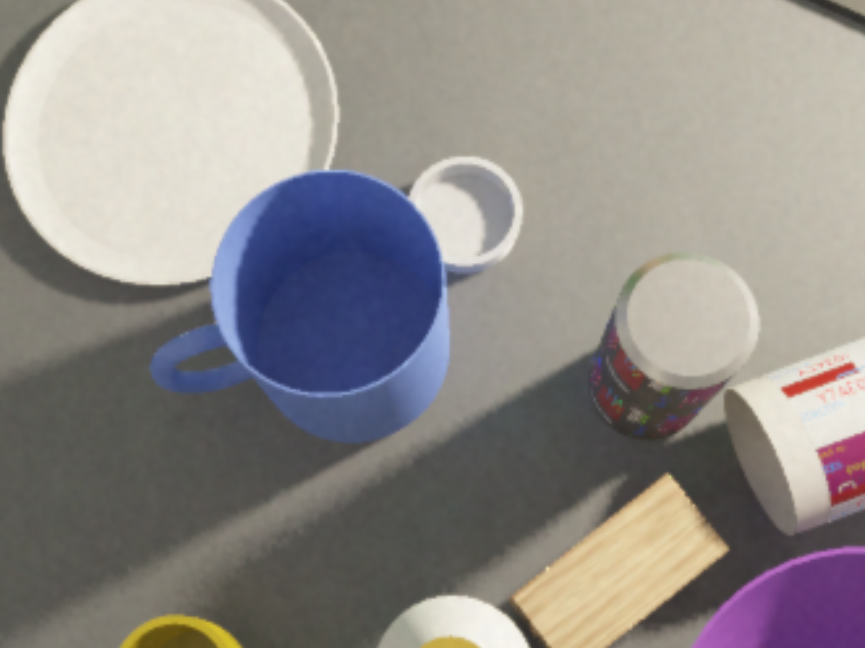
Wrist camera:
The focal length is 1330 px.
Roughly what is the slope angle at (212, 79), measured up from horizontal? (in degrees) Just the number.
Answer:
0
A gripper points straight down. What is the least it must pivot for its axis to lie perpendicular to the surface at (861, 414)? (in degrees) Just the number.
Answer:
3
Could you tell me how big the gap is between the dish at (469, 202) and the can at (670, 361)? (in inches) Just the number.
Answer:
2.5
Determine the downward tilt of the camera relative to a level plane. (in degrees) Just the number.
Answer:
76
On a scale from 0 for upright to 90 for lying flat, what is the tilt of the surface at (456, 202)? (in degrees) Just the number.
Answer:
90
